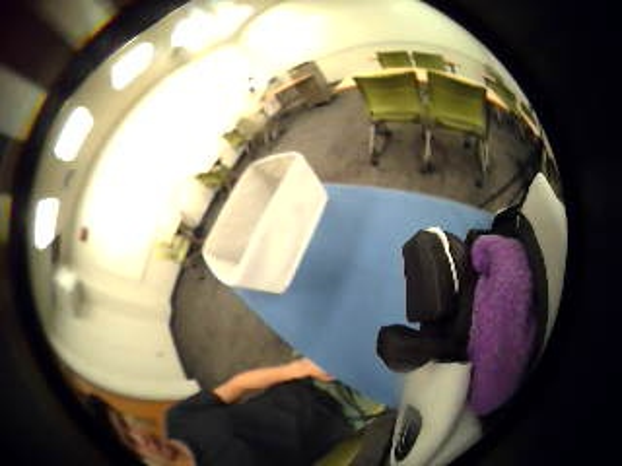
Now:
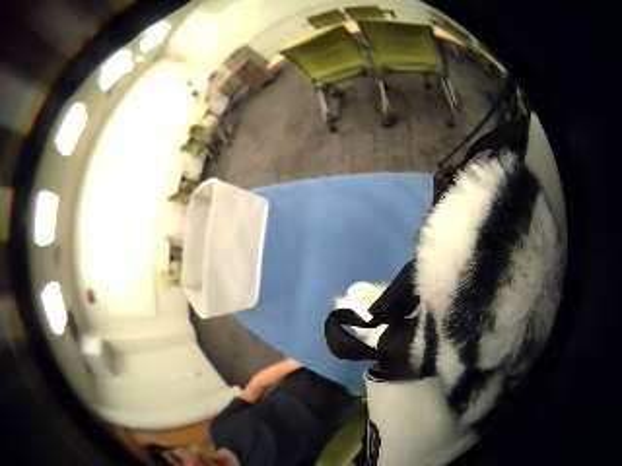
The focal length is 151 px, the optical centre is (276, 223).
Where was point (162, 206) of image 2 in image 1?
[187, 182]
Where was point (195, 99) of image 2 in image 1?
[251, 95]
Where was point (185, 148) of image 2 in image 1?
[227, 137]
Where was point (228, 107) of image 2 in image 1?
[278, 114]
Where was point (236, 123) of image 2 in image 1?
[282, 130]
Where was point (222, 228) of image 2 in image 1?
[288, 195]
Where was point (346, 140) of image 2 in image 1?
[384, 176]
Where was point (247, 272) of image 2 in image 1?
[290, 252]
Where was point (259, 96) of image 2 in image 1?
[311, 113]
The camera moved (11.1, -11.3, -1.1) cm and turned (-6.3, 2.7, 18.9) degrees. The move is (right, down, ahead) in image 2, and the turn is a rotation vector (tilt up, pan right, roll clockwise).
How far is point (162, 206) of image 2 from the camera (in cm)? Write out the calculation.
Match in image 1: (187, 182)
Lens distortion: too large to triangulate
Estimated depth ≈ 214.9 cm
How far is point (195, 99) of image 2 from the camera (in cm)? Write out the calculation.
Match in image 1: (251, 95)
Lens distortion: too large to triangulate
Estimated depth ≈ 234.6 cm
